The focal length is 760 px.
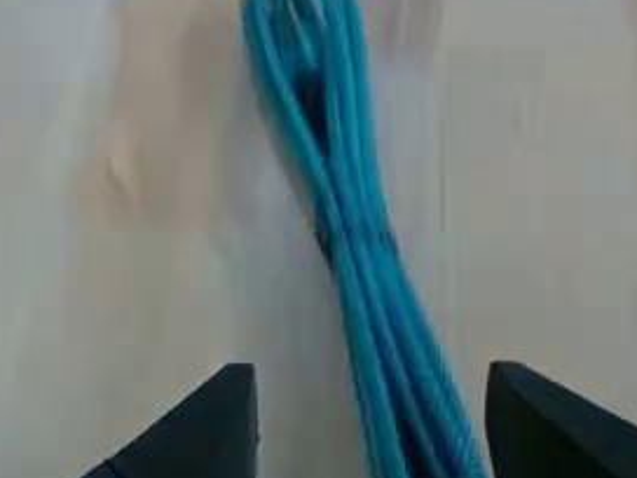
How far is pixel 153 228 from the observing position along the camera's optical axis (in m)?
0.168

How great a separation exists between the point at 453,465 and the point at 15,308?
9.4 cm

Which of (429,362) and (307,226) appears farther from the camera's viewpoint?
(307,226)

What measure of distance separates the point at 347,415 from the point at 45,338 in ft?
0.208

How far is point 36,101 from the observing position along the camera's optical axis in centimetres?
18.9

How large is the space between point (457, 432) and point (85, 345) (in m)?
0.076

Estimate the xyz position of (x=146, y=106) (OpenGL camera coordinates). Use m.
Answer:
(-0.042, 0.032, -0.187)

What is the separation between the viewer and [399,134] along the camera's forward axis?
0.181m

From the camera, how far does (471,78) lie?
0.190 metres

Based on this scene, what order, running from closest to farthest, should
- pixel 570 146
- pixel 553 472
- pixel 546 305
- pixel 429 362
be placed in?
1. pixel 553 472
2. pixel 429 362
3. pixel 546 305
4. pixel 570 146

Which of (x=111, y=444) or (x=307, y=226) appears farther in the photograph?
(x=307, y=226)

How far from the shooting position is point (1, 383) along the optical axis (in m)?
0.149

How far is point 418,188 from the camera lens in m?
0.172

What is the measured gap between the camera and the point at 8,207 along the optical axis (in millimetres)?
172

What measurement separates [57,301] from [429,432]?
82 millimetres

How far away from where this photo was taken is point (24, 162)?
179 mm

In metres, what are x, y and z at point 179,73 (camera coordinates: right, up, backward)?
(-0.035, 0.041, -0.193)
